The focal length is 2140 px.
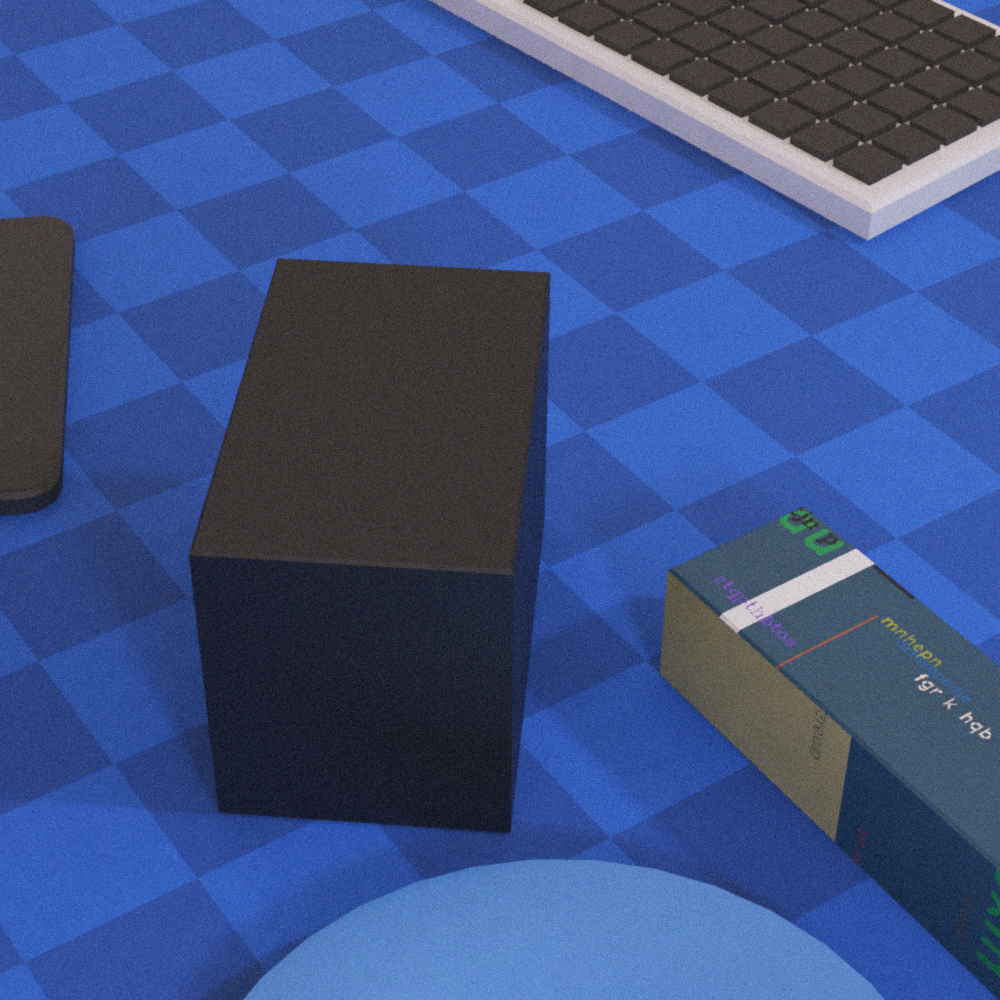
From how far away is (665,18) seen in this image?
0.77m

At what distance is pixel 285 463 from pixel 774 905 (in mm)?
148

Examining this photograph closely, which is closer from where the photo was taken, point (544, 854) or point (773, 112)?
point (544, 854)

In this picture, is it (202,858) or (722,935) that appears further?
(202,858)

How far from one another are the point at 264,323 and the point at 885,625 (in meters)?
0.16

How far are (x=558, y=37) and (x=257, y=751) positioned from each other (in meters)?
0.37

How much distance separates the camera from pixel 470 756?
48.1cm

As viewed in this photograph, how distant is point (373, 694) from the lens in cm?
47.1

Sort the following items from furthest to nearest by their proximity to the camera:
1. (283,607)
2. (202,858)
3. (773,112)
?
1. (773,112)
2. (202,858)
3. (283,607)

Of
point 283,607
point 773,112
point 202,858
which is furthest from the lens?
point 773,112

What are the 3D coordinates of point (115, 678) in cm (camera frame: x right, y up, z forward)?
(-9.6, -4.5, 53.6)

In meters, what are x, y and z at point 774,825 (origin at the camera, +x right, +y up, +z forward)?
(0.064, -0.076, 0.500)

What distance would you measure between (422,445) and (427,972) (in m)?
0.12

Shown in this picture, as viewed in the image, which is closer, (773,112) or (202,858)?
(202,858)

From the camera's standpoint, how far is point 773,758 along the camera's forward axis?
50.4 centimetres

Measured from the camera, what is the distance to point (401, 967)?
45.3 cm

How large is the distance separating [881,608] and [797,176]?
23.7 cm

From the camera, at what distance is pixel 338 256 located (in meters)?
0.68

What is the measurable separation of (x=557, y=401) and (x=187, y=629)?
0.14 metres

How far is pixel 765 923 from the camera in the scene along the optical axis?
0.46 metres

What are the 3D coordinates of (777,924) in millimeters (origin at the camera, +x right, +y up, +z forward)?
(59, -91, 457)

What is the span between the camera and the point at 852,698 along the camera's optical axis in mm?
480

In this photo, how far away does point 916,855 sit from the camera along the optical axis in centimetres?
46.8
